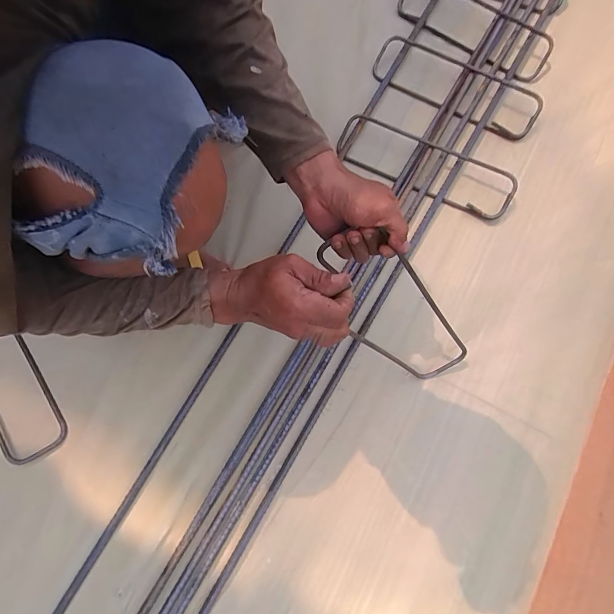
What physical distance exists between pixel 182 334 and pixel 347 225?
0.340m

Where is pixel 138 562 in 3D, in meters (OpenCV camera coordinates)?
(-0.230, 0.348, 0.511)

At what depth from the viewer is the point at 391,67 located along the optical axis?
2.325 feet

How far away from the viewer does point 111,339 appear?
58.4cm

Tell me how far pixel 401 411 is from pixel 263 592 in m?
0.311

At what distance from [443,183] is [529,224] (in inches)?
6.43

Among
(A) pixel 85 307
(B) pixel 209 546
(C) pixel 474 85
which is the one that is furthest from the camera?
(C) pixel 474 85

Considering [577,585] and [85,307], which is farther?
[577,585]

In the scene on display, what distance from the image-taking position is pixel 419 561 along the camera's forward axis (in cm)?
52.1

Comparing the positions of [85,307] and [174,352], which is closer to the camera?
[85,307]

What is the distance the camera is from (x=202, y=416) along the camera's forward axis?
0.558 meters

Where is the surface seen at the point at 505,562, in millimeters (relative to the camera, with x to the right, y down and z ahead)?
(280, 360, 529)

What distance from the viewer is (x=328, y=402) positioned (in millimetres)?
570

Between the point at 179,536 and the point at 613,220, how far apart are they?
0.861 meters

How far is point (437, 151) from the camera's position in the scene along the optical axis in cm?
65.4

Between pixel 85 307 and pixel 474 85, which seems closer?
pixel 85 307

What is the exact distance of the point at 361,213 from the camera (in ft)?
1.134

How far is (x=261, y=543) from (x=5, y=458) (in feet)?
1.261

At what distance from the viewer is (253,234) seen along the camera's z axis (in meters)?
0.609

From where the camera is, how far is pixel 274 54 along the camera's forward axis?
358 millimetres

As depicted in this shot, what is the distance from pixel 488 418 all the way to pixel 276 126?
510 mm

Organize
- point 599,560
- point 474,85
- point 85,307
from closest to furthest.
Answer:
point 85,307 → point 599,560 → point 474,85

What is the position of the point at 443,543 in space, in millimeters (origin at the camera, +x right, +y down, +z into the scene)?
(191, 332, 526)
